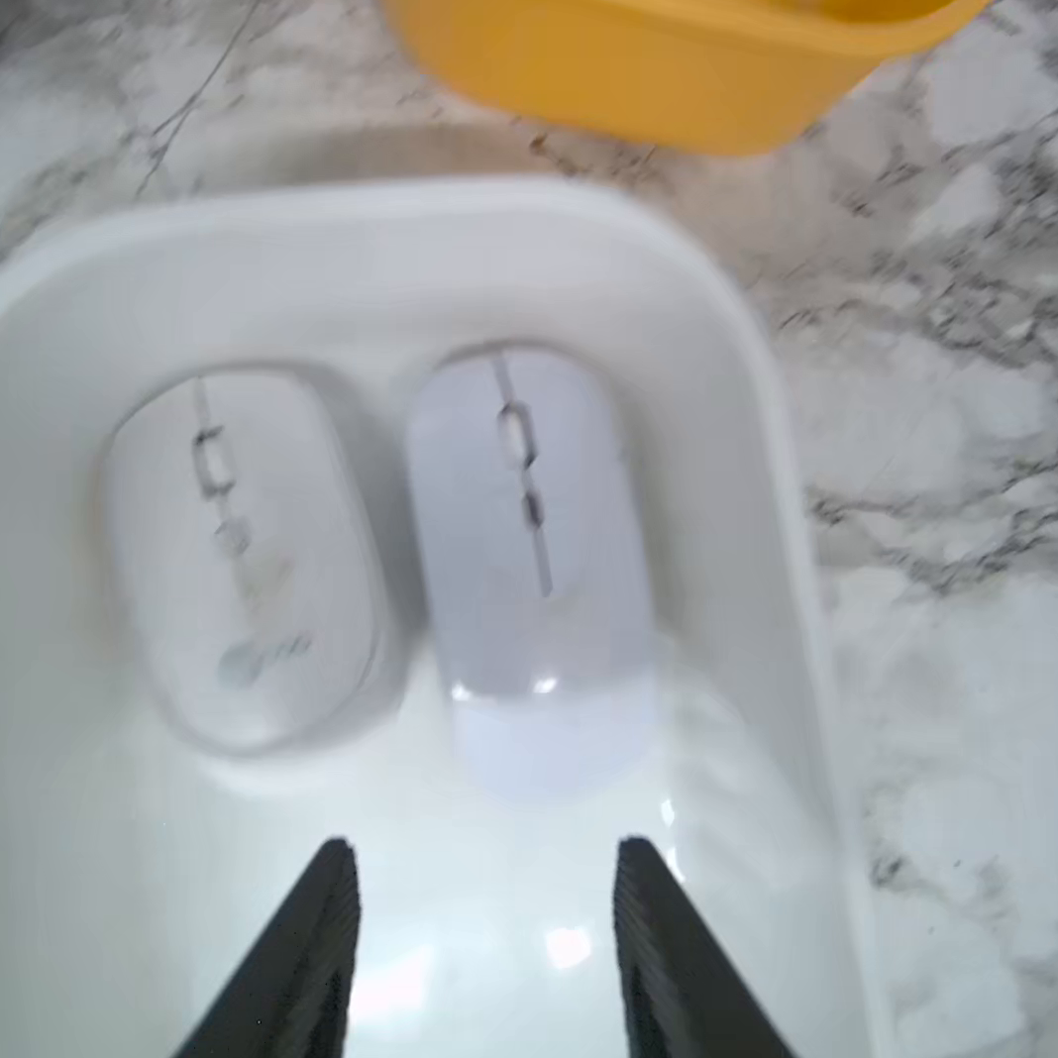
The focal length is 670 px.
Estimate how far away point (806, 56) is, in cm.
14.6
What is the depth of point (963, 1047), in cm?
19.5
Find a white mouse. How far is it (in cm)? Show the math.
Position in the image: (518, 458)
Edges: (427, 586), (643, 553)
Size in the image = √((643 - 427)² + (586 - 553)²) = 219 px
Actual size ≈ 5.7 cm
Distance = focal length · actual size / size in the image = 670 · 5.7 / 219 = 17.4 cm
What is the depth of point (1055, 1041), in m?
0.200
